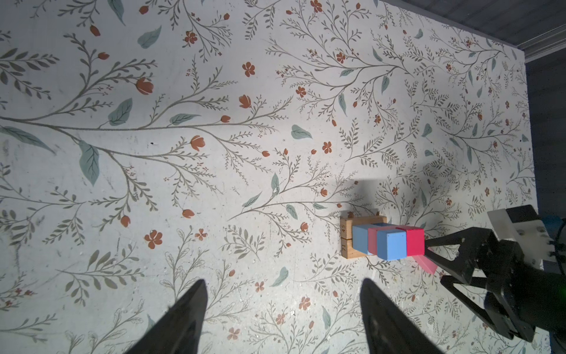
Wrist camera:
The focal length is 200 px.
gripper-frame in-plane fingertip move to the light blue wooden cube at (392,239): 4.9 inches to the right and 2.8 inches down
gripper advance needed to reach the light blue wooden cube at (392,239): 4.3 inches
